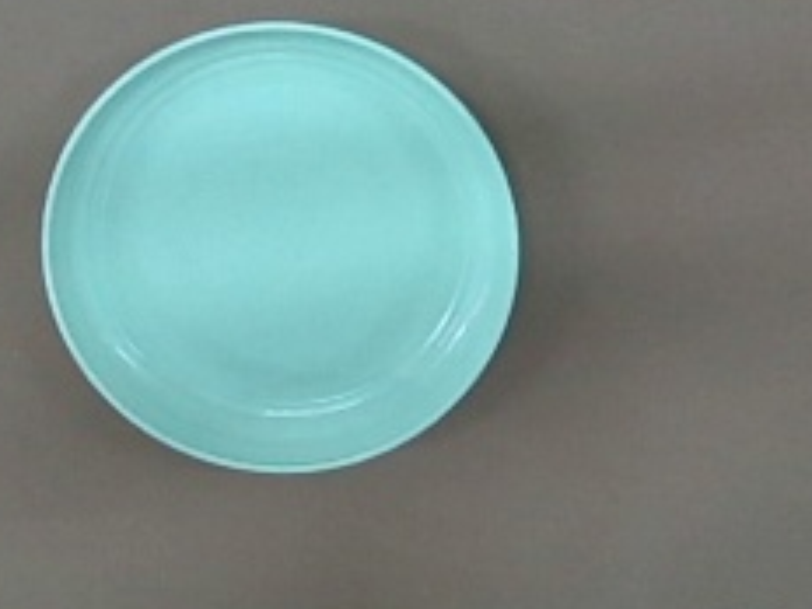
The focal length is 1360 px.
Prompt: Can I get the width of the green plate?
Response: 0.196 metres.

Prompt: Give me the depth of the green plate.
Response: 0.581 metres.

